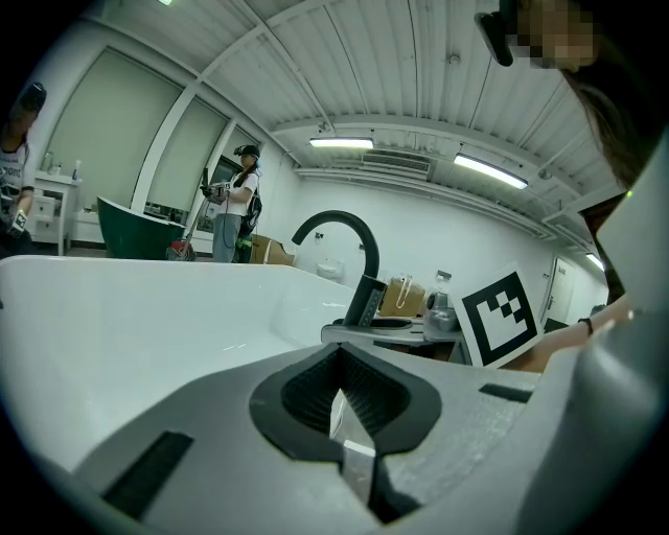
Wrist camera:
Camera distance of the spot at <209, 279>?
It's 0.62m away.
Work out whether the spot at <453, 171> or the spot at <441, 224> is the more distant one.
The spot at <441, 224>, I'd say.
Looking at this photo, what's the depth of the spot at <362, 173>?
That's 3.09m.
